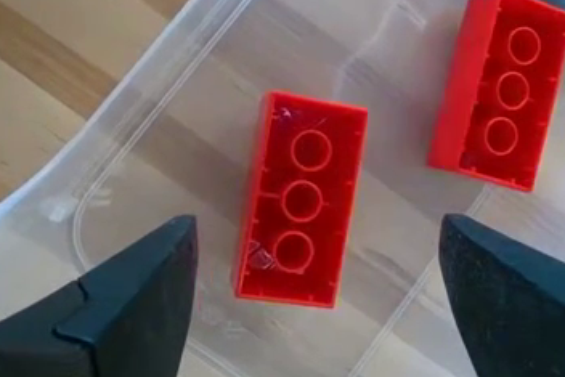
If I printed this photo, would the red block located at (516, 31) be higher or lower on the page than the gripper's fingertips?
Higher.
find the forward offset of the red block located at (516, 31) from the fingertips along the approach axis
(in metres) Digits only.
0.084
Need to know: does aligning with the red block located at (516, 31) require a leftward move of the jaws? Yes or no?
No.
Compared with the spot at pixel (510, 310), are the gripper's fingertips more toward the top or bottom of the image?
Top.
